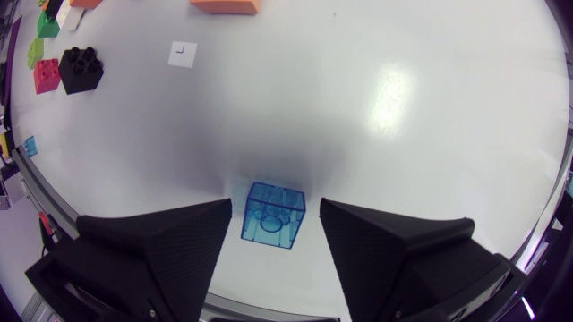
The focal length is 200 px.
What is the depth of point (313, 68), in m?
0.10
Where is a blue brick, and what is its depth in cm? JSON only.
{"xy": [272, 213], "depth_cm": 10.7}
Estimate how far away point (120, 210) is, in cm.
15.0
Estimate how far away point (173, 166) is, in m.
0.13
